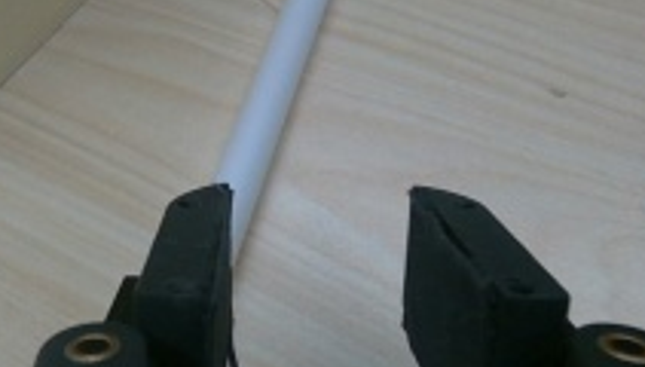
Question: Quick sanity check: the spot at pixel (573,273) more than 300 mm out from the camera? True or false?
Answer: false

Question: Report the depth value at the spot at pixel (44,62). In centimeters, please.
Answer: 19.2 cm

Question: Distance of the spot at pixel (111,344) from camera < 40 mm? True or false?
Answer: false

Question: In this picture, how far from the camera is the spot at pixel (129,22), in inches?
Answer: 7.9 in

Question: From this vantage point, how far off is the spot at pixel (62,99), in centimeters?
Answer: 18.5 cm

